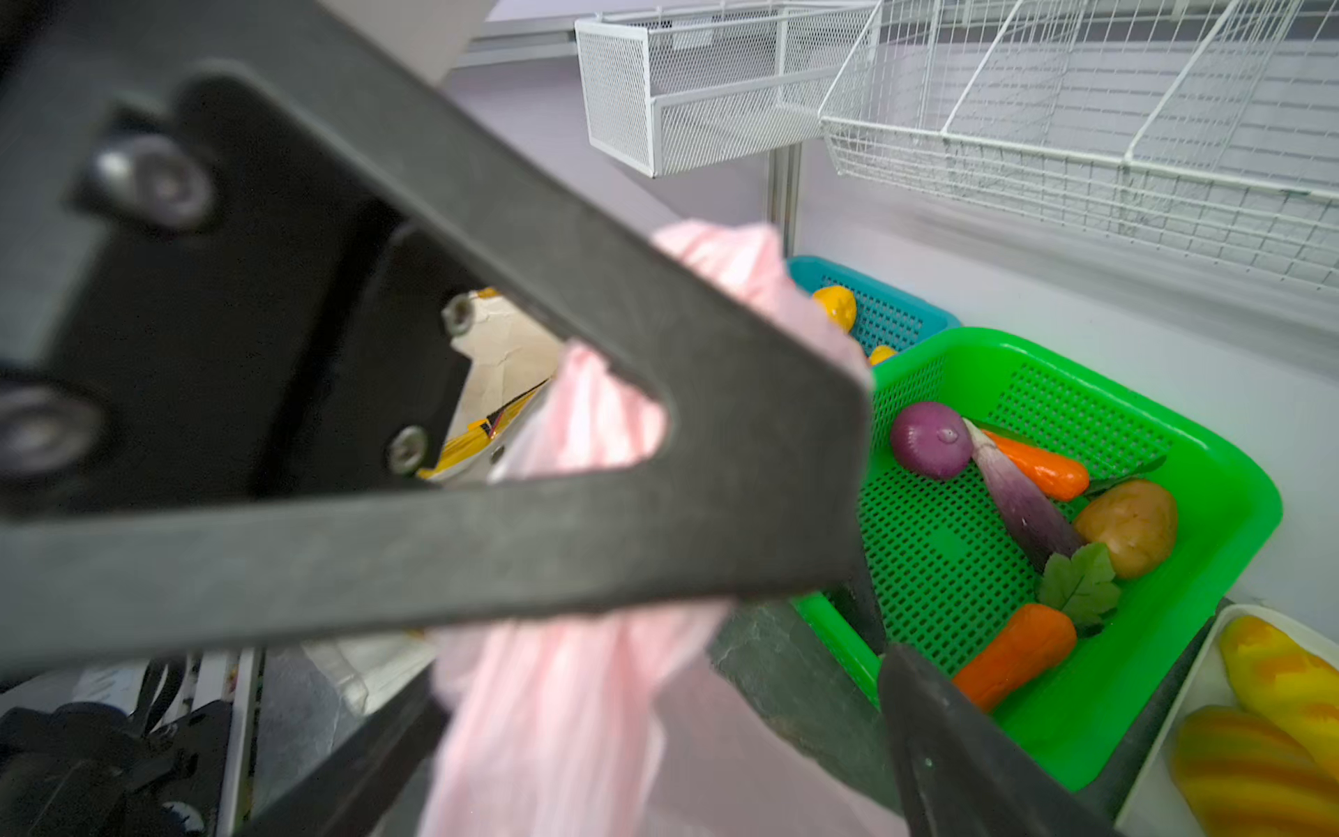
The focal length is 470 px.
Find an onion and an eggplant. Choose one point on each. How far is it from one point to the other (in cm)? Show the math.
Onion: pixel (932, 440), depth ≈ 44.5 cm
Eggplant: pixel (1022, 508), depth ≈ 40.7 cm
Offset in the image plane ≈ 7.8 cm
Depth offset = 44.5 − 40.7 = 3.8 cm
Straight-line distance = √(offset in the image plane² + depth offset²) = √(7.8² + 3.8²) = 8.7 cm
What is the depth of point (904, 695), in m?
0.083
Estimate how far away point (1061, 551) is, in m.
0.376
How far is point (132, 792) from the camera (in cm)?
32.5
